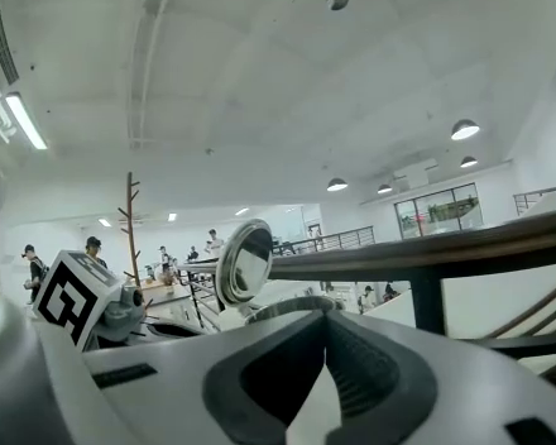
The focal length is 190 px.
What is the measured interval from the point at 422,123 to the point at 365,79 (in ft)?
6.653

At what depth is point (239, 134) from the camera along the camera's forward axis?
158.48 inches

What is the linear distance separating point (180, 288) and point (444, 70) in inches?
202.32

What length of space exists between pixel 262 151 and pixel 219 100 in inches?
73.10

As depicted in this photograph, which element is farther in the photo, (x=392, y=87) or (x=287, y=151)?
(x=287, y=151)

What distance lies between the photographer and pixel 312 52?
2.214 meters

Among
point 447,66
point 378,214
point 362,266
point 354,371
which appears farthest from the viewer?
point 378,214

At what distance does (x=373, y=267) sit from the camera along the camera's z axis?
1.147ft

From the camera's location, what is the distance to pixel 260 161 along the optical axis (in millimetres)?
4889

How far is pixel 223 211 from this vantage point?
227.57 inches

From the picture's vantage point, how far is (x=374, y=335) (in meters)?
0.068

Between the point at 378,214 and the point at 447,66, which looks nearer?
the point at 447,66

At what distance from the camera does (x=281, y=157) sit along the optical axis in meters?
4.994

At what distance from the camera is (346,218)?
222.05 inches

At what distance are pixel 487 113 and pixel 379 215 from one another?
14.035ft

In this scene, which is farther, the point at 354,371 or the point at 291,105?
the point at 291,105

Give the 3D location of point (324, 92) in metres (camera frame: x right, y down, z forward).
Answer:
(0.719, -2.337, 2.973)

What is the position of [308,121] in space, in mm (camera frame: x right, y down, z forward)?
(579, -2135, 3748)

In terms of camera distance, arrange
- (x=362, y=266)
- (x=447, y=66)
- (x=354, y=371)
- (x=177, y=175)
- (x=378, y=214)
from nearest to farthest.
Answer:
1. (x=354, y=371)
2. (x=362, y=266)
3. (x=447, y=66)
4. (x=177, y=175)
5. (x=378, y=214)

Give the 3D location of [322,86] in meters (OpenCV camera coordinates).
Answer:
(0.663, -2.364, 2.836)

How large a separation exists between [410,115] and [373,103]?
1.009 metres

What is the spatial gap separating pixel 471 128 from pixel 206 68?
4216 mm

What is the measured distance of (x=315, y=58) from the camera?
2.315 metres
